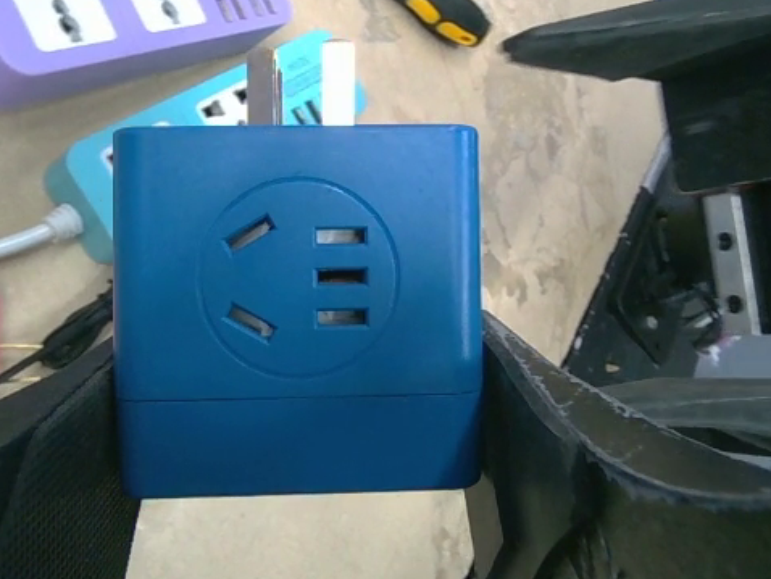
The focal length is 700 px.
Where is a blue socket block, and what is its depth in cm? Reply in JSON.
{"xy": [300, 337], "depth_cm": 10.8}
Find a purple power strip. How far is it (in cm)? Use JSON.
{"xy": [86, 15], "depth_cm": 25.7}
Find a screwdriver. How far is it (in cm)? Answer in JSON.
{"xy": [447, 12], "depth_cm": 43.7}
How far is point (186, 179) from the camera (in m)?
0.108
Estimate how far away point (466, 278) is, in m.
0.111
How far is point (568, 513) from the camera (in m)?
0.082
